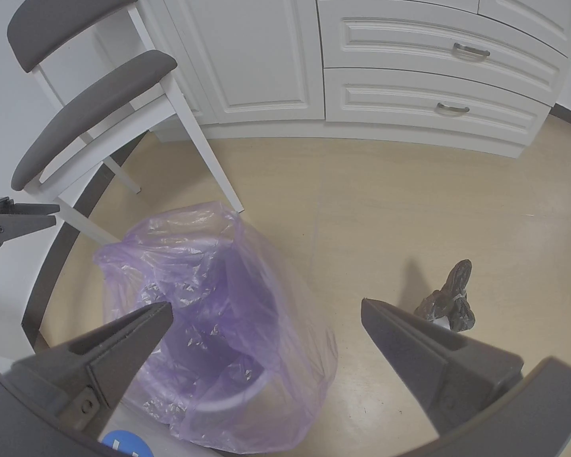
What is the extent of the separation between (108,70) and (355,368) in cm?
121.0

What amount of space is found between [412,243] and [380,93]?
41.6cm

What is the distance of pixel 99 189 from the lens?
28.89 inches

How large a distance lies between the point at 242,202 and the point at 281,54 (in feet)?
1.460

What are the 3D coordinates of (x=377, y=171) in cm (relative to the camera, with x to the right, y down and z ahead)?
(28.6, -17.0, 59.7)

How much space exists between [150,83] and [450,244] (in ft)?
2.355

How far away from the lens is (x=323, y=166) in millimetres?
634

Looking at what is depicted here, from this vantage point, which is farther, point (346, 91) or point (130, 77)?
point (346, 91)

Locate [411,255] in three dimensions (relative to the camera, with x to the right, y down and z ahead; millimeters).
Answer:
(310, 71, 470)

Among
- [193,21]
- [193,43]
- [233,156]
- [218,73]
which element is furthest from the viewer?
[233,156]

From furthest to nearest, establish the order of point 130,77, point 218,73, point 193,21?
point 218,73
point 193,21
point 130,77

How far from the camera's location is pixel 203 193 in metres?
0.654

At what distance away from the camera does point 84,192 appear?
661 mm

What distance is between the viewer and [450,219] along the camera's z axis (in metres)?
0.490

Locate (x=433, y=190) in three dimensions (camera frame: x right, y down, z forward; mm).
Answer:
(442, -101, 537)

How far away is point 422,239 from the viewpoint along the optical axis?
0.484 meters

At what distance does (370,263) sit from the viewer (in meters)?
0.480

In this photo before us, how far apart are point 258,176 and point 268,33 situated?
42.6cm

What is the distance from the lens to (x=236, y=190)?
0.639 metres

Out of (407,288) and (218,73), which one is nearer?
(407,288)

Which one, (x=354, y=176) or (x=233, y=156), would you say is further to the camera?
(x=233, y=156)

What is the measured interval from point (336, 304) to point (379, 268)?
13.0cm

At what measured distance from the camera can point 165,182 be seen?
2.340ft
